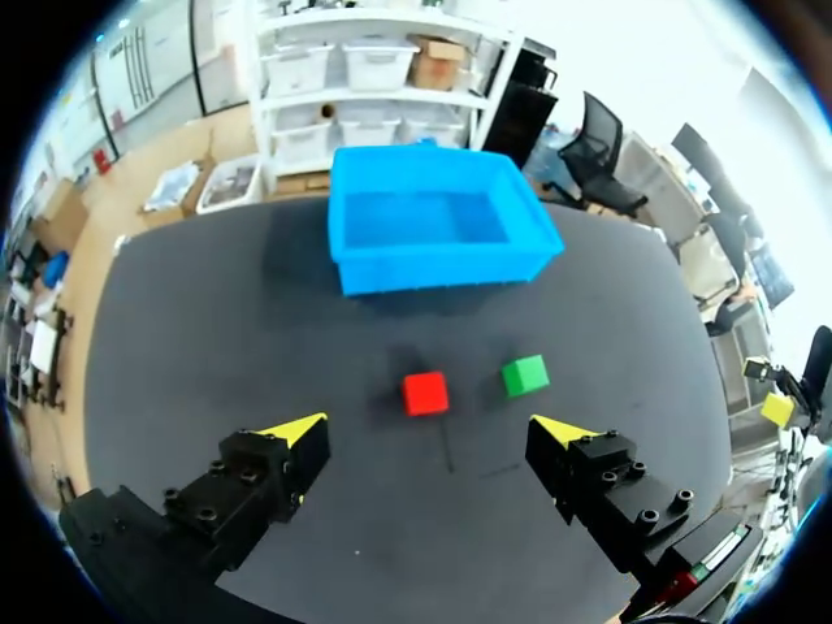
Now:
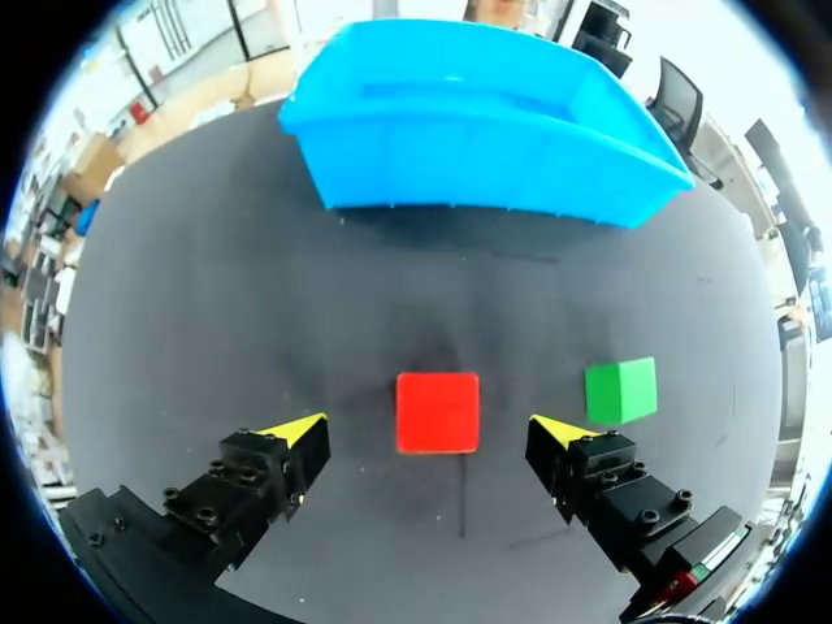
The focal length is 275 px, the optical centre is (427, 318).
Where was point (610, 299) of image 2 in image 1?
[514, 328]
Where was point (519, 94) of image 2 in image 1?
[452, 191]
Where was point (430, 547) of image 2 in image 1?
[433, 483]
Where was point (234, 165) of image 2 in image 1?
[263, 257]
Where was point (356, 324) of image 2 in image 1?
[373, 359]
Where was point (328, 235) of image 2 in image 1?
[347, 311]
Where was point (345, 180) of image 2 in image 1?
[357, 280]
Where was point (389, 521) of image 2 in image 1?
[406, 468]
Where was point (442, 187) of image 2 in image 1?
[409, 280]
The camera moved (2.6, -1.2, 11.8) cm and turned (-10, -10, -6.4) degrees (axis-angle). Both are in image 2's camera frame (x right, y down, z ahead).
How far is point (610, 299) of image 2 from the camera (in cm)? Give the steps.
Match in image 1: (514, 328)
Lens distortion: too large to triangulate
Depth ≈ 14.5 cm
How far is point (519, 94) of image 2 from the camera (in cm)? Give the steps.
Match in image 1: (452, 191)
Lens distortion: too large to triangulate
Depth ≈ 18.6 cm
